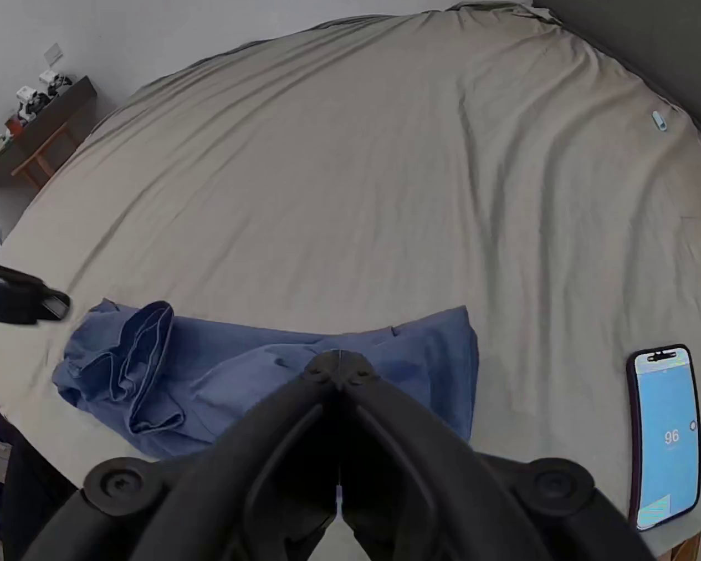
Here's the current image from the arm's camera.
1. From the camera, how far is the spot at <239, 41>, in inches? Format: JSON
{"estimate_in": 40.9}
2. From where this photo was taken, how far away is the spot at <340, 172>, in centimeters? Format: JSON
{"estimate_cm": 41.8}
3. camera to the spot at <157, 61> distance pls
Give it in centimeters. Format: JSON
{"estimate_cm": 108.5}
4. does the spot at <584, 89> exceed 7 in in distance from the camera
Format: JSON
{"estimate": true}
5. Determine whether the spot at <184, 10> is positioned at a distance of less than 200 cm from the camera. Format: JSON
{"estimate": true}
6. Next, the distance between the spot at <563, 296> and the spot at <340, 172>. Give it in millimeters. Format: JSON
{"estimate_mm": 319}
